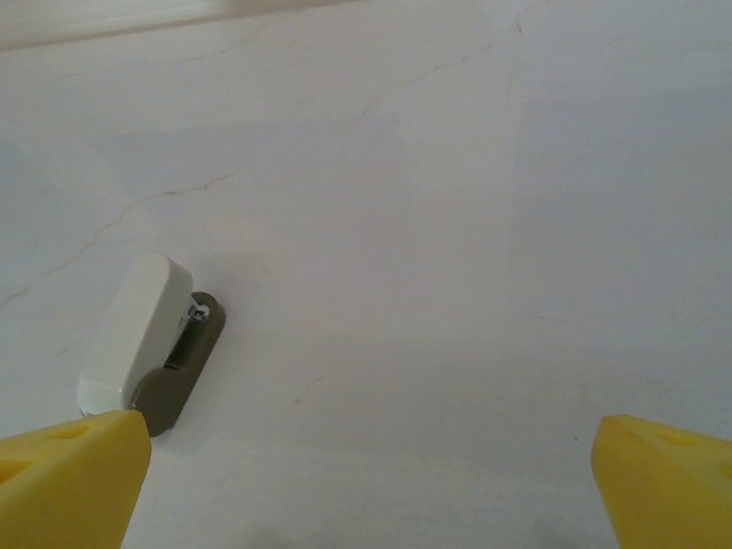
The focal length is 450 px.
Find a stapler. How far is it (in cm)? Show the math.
Location: (161, 326)
Edge pixels: (101, 324), (200, 373)
Size in the image = sqrt((200 - 101)^2 + (373 - 324)^2) = 110 px
True size: about 4.2 cm
Distance = focal length * true size / size in the image = 450 * 4.2 / 110 = 17.2 cm
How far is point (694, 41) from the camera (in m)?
0.26
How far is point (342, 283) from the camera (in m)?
0.20
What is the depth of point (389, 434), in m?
0.16
